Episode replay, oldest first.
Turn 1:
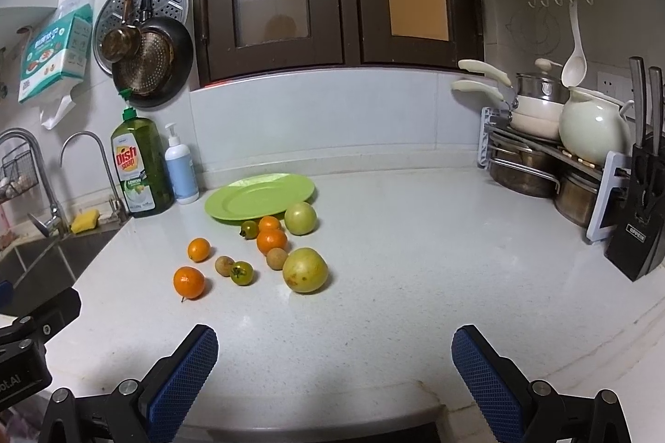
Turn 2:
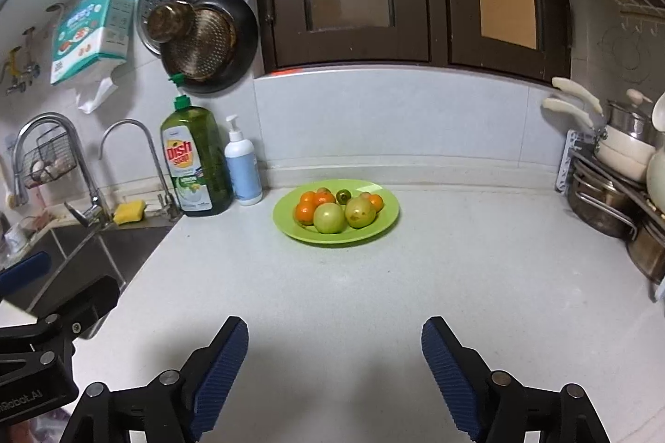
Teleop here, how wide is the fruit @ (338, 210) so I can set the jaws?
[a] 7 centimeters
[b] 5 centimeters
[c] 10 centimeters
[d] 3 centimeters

[b]

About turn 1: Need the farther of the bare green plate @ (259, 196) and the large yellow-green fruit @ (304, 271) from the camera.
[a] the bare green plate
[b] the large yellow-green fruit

[a]

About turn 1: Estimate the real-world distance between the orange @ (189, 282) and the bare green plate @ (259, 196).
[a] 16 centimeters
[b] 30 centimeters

[b]

